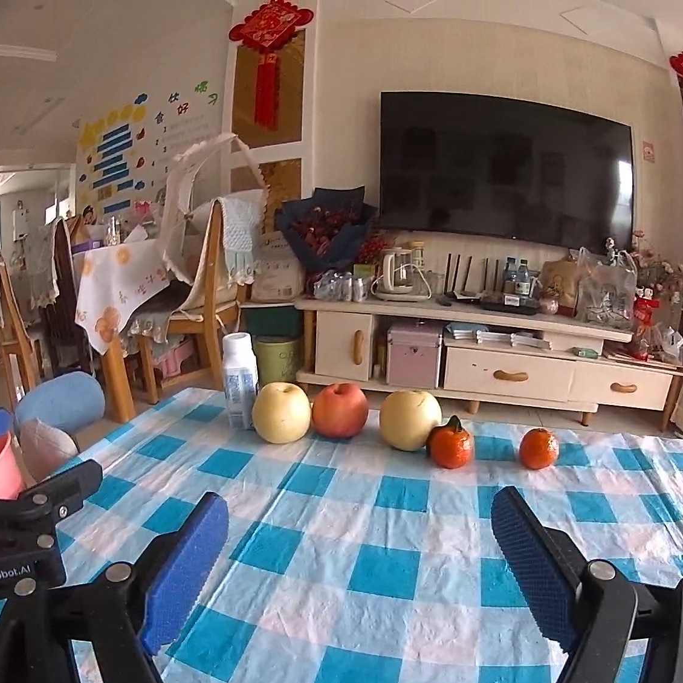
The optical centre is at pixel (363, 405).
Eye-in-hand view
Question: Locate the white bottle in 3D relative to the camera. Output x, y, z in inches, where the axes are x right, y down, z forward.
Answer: [-6.3, -2.3, 18.7]

